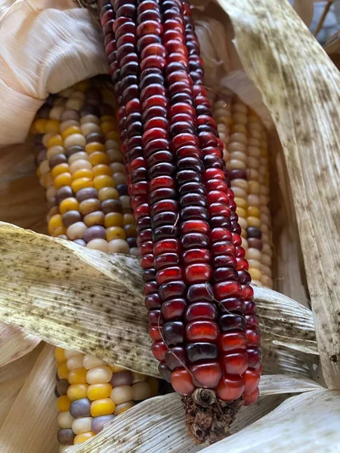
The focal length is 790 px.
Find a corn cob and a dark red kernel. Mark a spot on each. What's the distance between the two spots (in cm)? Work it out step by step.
Corn cob: pixel (92, 226), depth ≈ 27.3 cm
Dark red kernel: pixel (202, 331), depth ≈ 22.1 cm
Offset in the image plane ≈ 4.6 cm
Depth offset = 27.3 - 22.1 = 5.2 cm
Distance = √(offset in the image plane² + depth offset²) = √(4.6² + 5.2²) = 6.9 cm
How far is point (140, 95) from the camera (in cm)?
26.2
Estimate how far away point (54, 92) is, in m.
0.289
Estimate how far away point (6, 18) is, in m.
0.265
